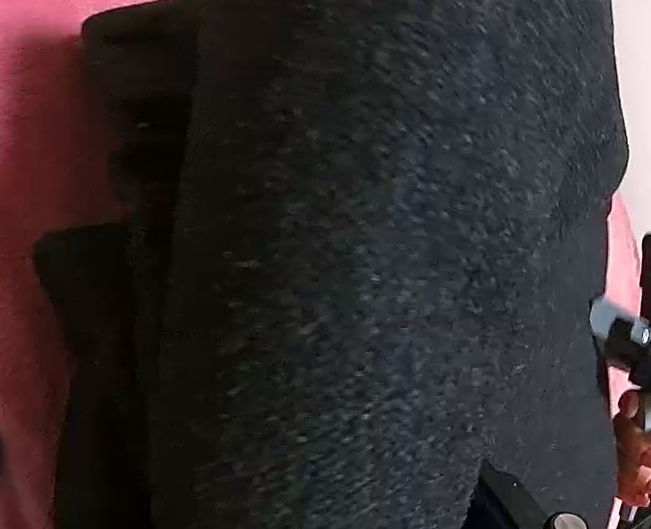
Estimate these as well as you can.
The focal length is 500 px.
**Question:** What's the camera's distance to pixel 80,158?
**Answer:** roughly 0.112 m

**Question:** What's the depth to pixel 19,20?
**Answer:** roughly 0.104 m

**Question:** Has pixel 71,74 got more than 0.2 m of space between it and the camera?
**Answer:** nope

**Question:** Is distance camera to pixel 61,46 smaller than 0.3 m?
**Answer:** yep

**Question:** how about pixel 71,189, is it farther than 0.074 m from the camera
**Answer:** yep

